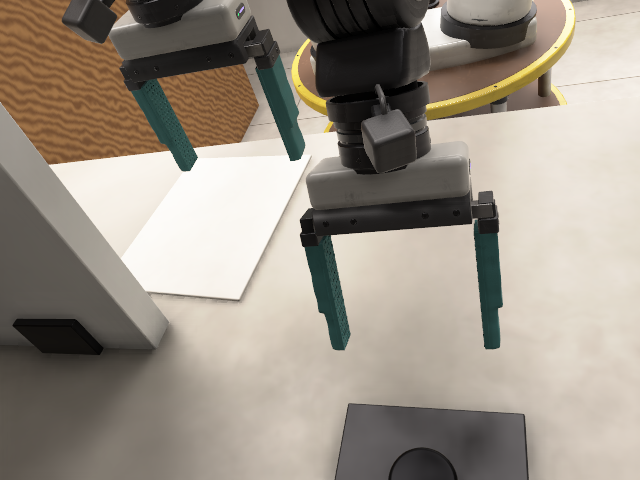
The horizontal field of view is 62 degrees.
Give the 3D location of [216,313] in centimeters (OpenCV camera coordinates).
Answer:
(-12.3, 8.7, 63.1)

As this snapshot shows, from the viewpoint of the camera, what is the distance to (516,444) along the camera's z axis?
0.42m

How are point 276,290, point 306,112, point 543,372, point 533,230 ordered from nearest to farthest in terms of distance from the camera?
point 543,372 → point 533,230 → point 276,290 → point 306,112

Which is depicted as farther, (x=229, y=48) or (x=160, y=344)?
(x=160, y=344)

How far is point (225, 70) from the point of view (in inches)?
105.15

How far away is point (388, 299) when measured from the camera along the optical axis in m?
0.58

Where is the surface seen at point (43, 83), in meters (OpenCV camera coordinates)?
(-0.833, -0.471, 1.601)

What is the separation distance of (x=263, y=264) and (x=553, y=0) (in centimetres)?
83.9

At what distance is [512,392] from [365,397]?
5.18 inches

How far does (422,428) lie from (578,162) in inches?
15.52

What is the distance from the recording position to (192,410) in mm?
543

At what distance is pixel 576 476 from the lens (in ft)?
1.33

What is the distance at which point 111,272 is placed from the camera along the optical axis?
1.804ft

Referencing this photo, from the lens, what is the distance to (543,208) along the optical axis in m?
0.61

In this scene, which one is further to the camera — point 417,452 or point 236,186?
point 236,186

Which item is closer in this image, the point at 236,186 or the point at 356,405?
the point at 356,405

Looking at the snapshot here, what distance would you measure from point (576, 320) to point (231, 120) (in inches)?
95.05

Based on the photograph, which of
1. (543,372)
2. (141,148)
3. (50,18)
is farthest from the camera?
(141,148)

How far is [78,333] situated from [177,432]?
0.17 m

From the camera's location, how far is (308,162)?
0.80m

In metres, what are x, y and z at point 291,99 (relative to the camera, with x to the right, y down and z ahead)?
(-0.026, -0.126, 0.477)

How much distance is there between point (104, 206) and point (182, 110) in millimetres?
1530

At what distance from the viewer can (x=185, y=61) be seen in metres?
0.44
